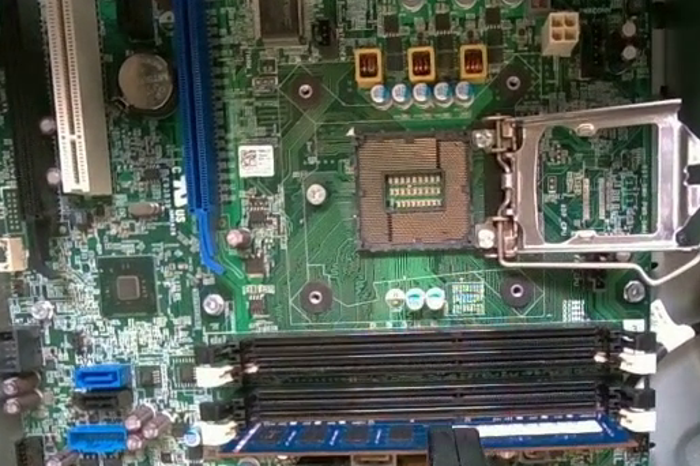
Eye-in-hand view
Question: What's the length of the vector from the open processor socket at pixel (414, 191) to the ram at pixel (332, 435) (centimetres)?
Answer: Between the open processor socket at pixel (414, 191) and the ram at pixel (332, 435), the distance is 9.2cm.

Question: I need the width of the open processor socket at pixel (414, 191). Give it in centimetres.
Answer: The open processor socket at pixel (414, 191) is approximately 4.0cm in width.

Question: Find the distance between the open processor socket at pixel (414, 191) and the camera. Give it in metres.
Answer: In camera coordinates, the open processor socket at pixel (414, 191) has a depth of 0.196m.

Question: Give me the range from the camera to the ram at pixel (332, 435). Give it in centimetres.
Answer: The ram at pixel (332, 435) sits 18.8cm from the camera.

